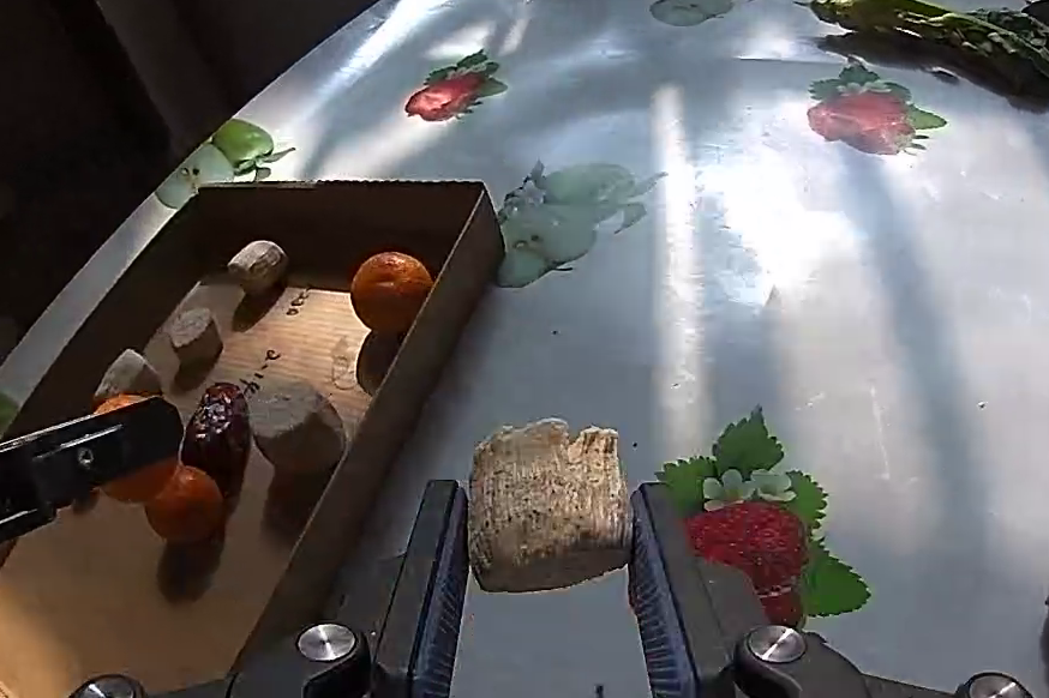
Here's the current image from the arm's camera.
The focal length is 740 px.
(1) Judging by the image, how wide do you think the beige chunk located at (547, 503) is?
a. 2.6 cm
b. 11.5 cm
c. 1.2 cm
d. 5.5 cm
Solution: a. 2.6 cm
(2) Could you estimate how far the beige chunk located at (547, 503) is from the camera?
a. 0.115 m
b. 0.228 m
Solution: a. 0.115 m
